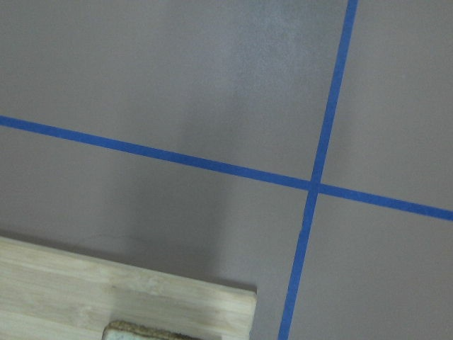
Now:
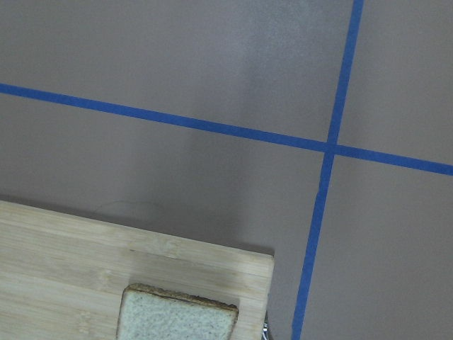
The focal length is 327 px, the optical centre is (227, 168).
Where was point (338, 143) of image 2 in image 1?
[322, 182]
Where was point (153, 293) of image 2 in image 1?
[135, 332]
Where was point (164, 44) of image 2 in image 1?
[152, 78]
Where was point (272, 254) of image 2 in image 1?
[255, 291]
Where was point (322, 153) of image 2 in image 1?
[306, 191]
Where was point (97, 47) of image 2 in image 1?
[83, 78]
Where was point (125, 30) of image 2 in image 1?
[113, 62]
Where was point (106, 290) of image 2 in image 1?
[86, 326]
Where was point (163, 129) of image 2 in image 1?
[149, 163]
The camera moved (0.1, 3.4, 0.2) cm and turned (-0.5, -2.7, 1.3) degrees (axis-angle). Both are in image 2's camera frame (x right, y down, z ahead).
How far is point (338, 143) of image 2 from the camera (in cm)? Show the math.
In image 1: (322, 182)
Lens distortion: small
Without the rotation = (322, 182) rotated by (0.5, 2.7, -1.3) degrees = (339, 177)
Parallax in y = 177 - 143 = 34 px
Pixels from centre = 177 - 168 = 9 px
Depth = (focal length * move down - pixels from centre * move ahead) / parallax = (327 * 3.4 - 9 * 0.2) / 34 = (1111.8 - 1.8) / 34 = 1110 / 34 = 32.6 cm
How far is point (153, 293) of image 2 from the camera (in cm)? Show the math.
In image 1: (135, 332)
Lens distortion: small
Without the rotation = (135, 332) rotated by (0.5, 2.7, -1.3) degrees = (155, 328)
Parallax in y = 328 - 293 = 35 px
Pixels from centre = 328 - 168 = 160 px
Depth = (focal length * move down - pixels from centre * move ahead) / parallax = (327 * 3.4 - 160 * 0.2) / 35 = (1111.8 - 32) / 35 = 1079.8 / 35 = 30.9 cm
